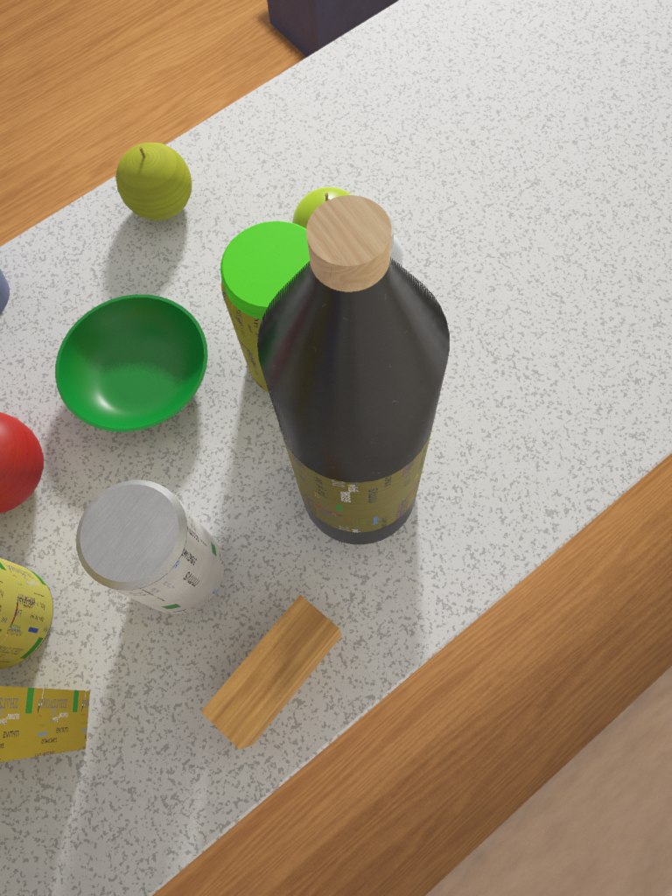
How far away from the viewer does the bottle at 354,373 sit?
28.3 cm
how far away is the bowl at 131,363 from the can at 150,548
22.6 cm
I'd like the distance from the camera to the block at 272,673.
44.2 cm
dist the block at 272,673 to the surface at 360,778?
80.8 cm
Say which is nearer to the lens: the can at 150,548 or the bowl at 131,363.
the can
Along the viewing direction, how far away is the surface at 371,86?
67.7 cm
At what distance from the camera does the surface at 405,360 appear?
28.8 cm
